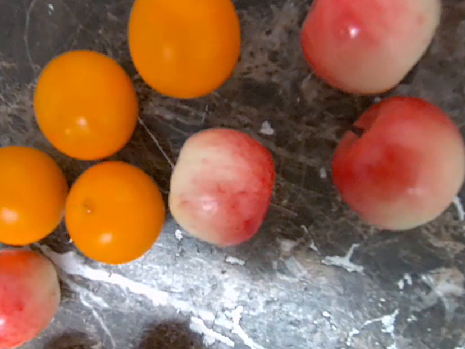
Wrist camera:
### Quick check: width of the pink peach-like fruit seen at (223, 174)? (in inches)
1.2 inches

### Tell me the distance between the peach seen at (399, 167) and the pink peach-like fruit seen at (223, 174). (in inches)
1.9 inches

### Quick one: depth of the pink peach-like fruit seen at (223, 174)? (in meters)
0.107 meters

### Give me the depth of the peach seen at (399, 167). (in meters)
0.100 meters

